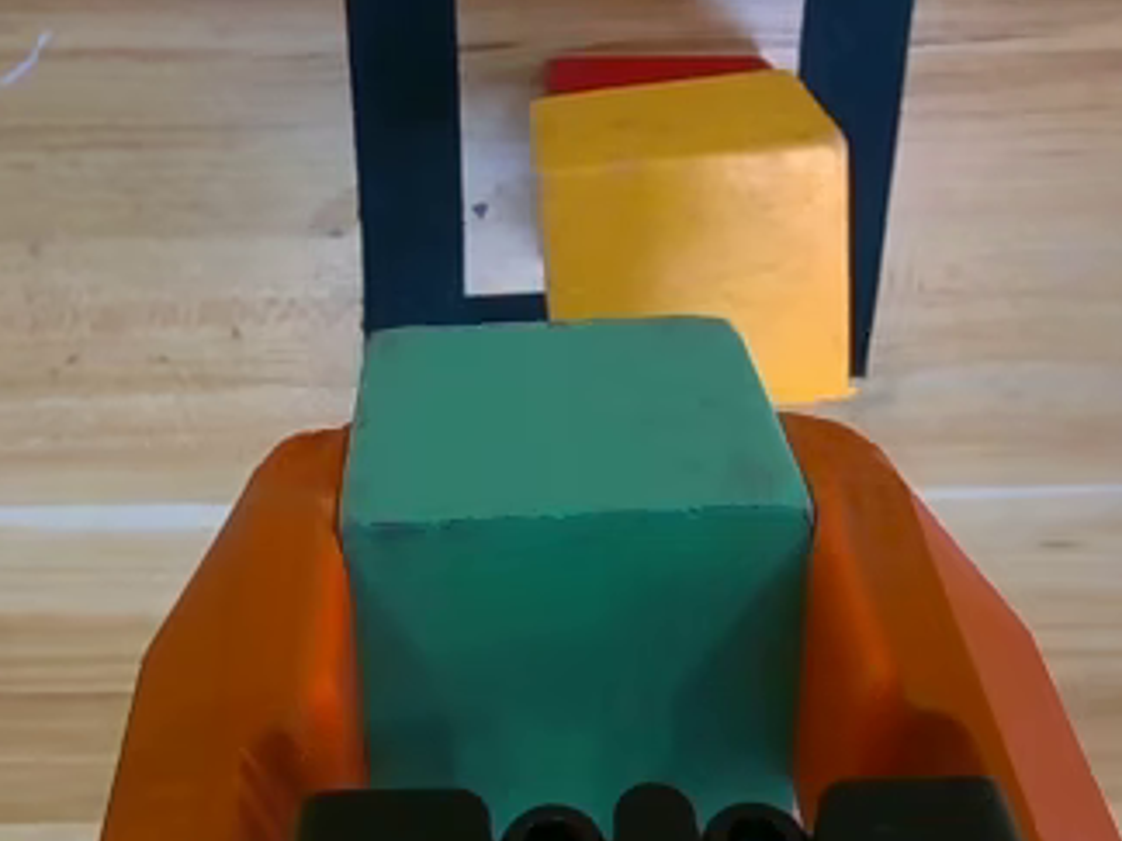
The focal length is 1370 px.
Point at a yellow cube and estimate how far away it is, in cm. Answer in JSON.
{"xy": [683, 195], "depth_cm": 17.7}
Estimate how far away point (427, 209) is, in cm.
26.1
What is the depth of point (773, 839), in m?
0.082
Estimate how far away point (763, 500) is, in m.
0.115
